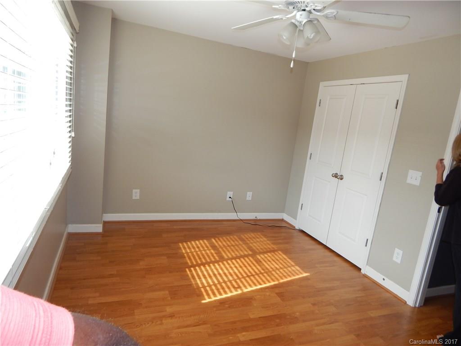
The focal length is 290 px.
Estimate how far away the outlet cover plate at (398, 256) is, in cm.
287.4
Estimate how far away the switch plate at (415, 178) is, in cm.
275.3
